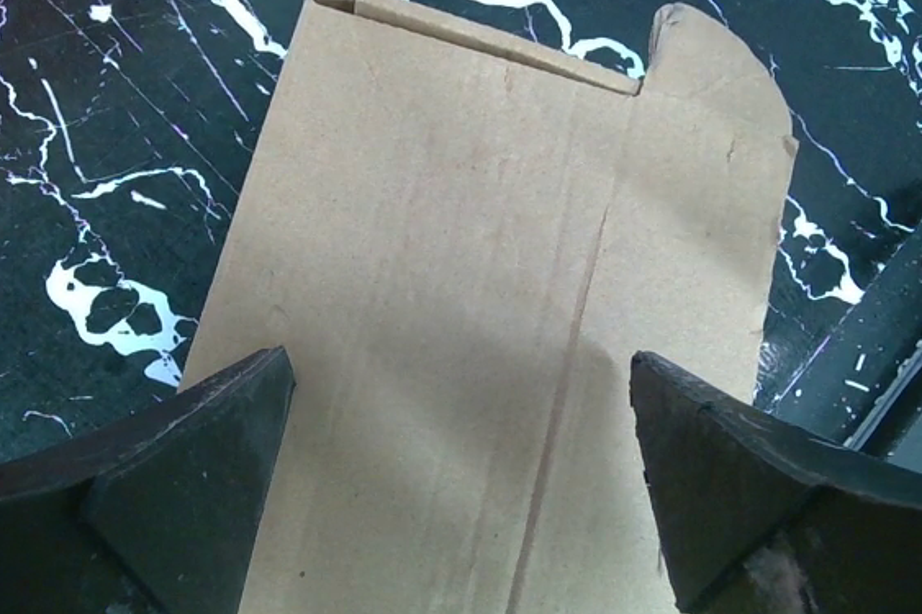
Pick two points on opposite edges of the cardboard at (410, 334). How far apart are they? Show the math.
Real size ≈ 13.8 cm
Endpoints: (201, 326), (757, 349)
Size in the image = √((757 − 201)² + (349 − 326)²) = 556 px
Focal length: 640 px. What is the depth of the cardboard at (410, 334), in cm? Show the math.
Depth = focal length × real size ÷ size in the image = 640 × 13.8 ÷ 556 = 15.9 cm
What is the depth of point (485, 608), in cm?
14.5
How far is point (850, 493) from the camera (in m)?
0.07
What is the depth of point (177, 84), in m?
0.21
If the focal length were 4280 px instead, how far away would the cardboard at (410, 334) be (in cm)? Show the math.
Depth = focal length × real size ÷ size in the image = 4280 × 13.8 ÷ 556 = 106.2 cm
